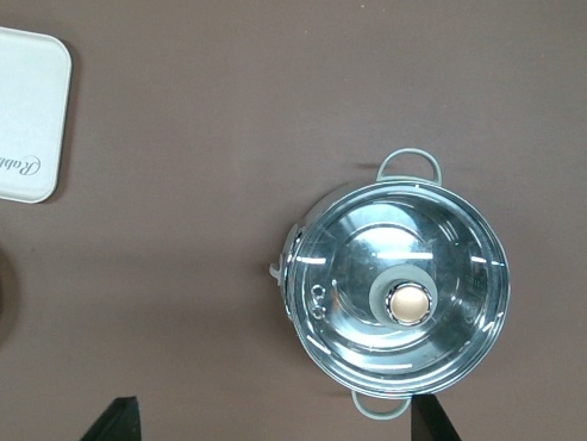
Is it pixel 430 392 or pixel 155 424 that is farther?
pixel 155 424

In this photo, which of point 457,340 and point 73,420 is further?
point 73,420

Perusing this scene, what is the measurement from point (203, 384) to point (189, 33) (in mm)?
475

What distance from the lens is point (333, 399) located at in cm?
63.8

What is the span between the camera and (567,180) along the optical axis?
24.08 inches

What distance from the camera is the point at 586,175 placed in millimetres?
611

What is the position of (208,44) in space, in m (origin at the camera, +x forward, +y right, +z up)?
(0.615, -0.111, 0.231)

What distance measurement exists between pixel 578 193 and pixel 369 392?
1.290 feet

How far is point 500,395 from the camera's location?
63.1 centimetres

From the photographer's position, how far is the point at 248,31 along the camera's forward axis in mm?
613

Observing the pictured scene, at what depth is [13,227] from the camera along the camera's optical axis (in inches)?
25.04

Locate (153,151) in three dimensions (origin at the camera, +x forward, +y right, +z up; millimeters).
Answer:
(625, -188, 91)

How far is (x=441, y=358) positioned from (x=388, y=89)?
34.8 cm

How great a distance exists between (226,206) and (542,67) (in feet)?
1.508

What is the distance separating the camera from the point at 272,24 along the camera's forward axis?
2.007 feet

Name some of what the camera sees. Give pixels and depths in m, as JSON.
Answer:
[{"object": "pot", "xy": [398, 300], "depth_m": 0.447}]

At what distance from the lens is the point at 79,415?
648 millimetres
